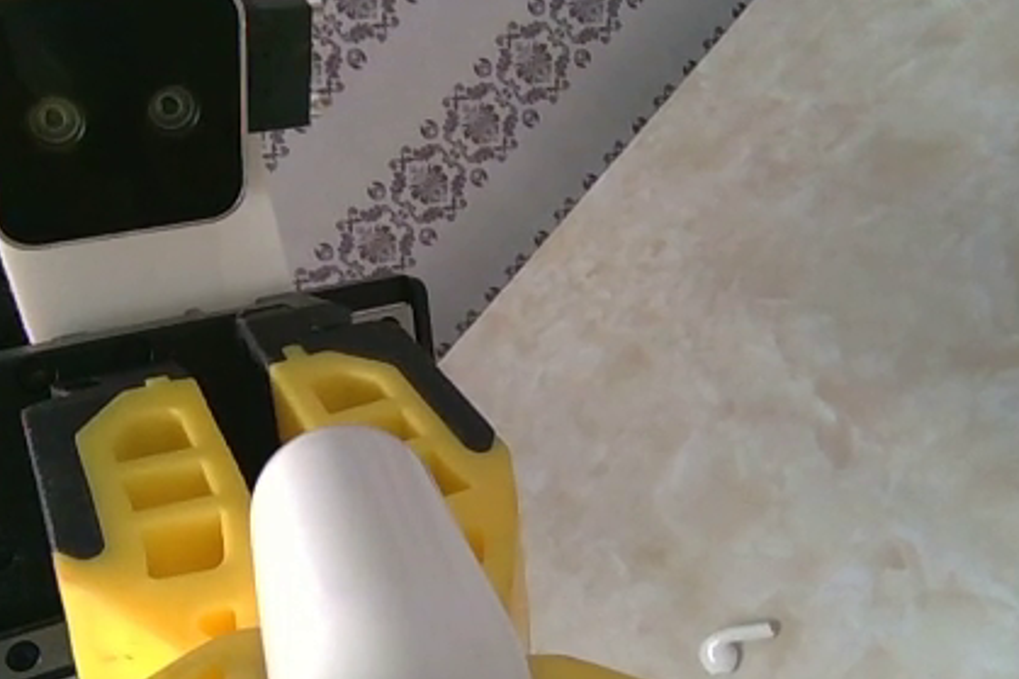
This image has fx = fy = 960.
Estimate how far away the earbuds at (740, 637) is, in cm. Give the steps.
True size ≈ 3.2 cm
Edges: (704, 669), (761, 619)
Size in pixels = √((761 − 704)² + (669 − 619)²) = 76 px
Distance = focal length × true size ÷ size in pixels = 960 × 3.2 ÷ 76 = 40.4 cm
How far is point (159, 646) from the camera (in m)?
0.107
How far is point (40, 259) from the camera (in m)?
0.162
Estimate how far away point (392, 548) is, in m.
0.081
